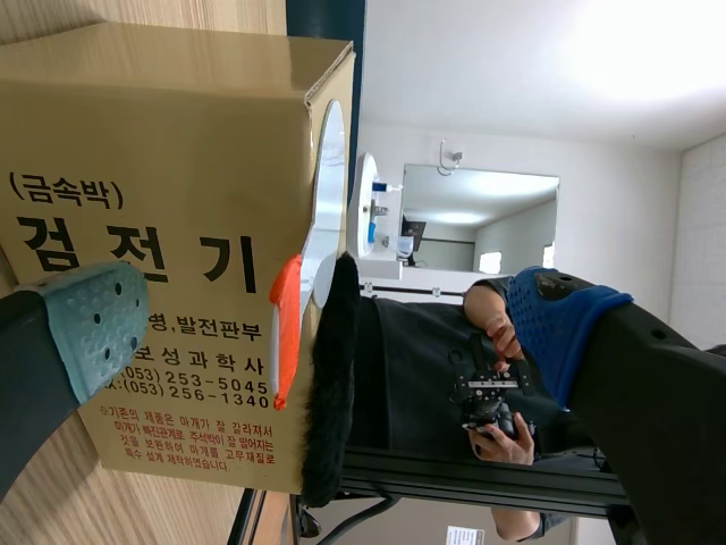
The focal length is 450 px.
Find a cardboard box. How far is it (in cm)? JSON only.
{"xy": [160, 147], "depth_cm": 11.6}
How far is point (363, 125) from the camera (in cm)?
272.8
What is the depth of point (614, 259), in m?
2.619
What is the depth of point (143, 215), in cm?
12.8
